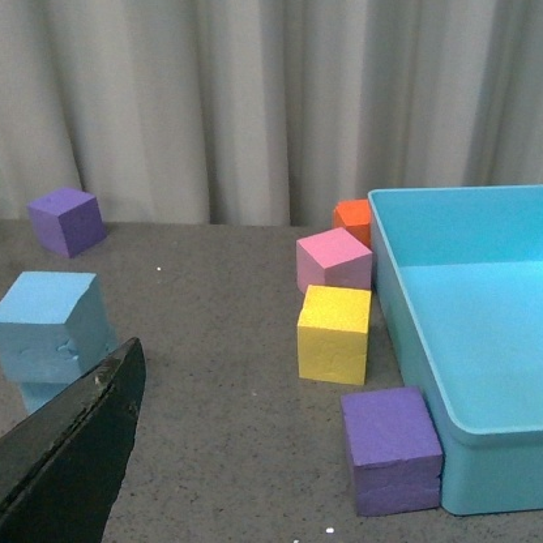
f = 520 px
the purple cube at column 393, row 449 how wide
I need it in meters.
~0.060 m
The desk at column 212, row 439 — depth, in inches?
~16.4 in
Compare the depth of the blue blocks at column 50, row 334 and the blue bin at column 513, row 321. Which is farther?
The blue bin
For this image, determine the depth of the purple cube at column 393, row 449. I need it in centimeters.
~33.7 cm
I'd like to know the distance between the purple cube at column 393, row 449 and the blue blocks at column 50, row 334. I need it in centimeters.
~25.2 cm
